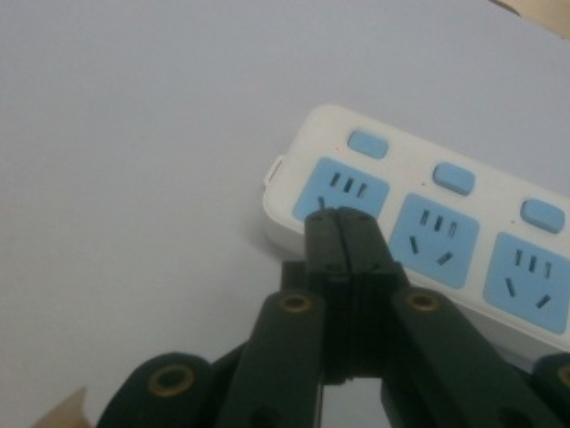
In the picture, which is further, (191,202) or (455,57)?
(455,57)

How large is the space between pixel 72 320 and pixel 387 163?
0.16 metres

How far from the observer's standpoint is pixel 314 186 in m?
0.17

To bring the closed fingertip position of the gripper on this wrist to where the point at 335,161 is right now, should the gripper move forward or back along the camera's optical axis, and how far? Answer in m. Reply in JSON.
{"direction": "forward", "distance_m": 0.063}

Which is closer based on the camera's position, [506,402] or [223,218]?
[506,402]

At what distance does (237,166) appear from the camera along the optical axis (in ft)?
0.68

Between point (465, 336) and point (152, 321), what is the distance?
14.4 cm

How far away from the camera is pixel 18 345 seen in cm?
16.8

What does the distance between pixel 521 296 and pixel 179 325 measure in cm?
14.4

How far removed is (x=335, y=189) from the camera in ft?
0.55

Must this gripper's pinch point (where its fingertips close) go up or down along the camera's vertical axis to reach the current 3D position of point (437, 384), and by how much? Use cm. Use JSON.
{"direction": "down", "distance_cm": 1.7}

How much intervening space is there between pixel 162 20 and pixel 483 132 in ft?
0.69

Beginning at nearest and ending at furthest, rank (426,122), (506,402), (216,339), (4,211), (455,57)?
(506,402), (216,339), (4,211), (426,122), (455,57)

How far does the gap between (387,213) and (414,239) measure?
0.02 metres

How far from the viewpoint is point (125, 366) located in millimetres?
165

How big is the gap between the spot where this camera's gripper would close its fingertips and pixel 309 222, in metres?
0.008

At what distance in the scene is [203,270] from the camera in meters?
0.18

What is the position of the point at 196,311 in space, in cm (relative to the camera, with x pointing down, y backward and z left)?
(4.3, -17.5, 3.9)

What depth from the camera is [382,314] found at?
0.08 m

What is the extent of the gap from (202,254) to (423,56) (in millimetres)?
187

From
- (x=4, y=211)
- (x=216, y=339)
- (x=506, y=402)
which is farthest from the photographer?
(x=4, y=211)

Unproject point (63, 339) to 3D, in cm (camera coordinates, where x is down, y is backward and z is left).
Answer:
(5.4, -16.9, 9.4)

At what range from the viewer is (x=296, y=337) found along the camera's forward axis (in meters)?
0.06

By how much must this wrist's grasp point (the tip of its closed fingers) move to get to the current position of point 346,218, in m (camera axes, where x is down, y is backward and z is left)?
(-0.005, -0.001, -0.004)

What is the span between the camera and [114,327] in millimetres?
171

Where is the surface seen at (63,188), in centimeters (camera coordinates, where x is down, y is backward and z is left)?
(-1.3, -19.8, 11.1)

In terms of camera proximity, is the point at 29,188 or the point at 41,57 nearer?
the point at 29,188
